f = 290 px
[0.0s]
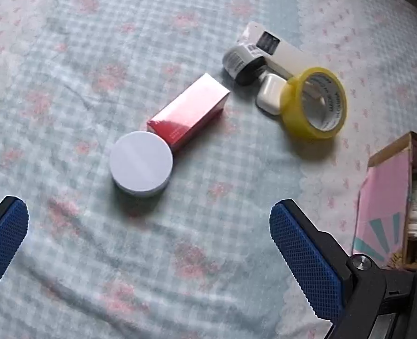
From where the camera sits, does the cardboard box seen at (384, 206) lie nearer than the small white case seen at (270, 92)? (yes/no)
yes

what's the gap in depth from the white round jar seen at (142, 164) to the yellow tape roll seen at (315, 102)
118 mm

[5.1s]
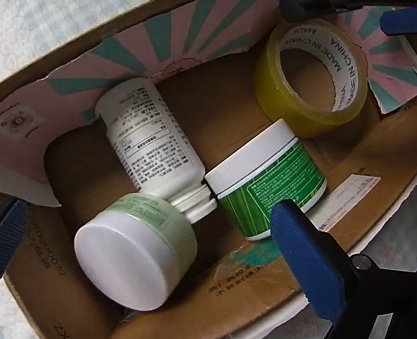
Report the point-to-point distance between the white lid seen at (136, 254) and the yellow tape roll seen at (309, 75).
210 mm

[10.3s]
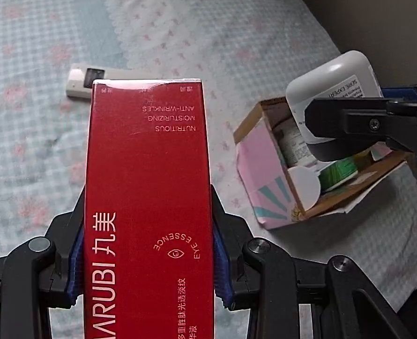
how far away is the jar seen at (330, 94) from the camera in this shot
130 mm

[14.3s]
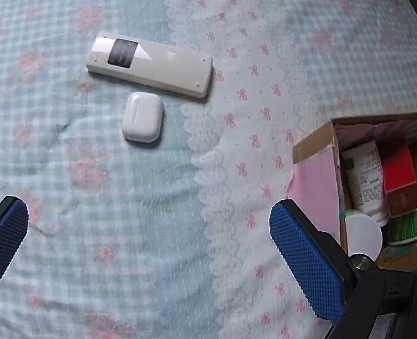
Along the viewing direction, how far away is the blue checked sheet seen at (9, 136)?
292 mm

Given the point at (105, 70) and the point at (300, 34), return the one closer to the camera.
the point at (105, 70)

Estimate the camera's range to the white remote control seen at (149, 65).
324 mm

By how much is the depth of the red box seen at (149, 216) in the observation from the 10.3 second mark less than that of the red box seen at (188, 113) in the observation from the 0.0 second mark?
239 mm

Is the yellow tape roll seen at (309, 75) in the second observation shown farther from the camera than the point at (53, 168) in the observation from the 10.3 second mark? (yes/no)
no

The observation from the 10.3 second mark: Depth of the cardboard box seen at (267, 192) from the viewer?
409 mm

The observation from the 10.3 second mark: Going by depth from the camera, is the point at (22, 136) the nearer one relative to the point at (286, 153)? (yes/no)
yes

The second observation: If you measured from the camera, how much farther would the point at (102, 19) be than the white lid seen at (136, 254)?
80 mm

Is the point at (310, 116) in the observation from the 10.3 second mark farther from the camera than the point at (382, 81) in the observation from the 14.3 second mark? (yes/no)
no

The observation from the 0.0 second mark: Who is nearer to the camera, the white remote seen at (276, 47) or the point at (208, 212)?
the point at (208, 212)

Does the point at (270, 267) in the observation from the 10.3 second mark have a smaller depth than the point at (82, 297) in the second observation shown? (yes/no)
yes

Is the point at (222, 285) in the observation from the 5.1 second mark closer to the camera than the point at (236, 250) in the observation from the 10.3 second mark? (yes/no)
no

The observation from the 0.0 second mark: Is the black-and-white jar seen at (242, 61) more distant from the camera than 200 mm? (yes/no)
yes

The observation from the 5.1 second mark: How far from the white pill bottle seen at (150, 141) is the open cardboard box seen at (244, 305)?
115 mm

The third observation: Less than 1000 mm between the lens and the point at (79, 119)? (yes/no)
yes

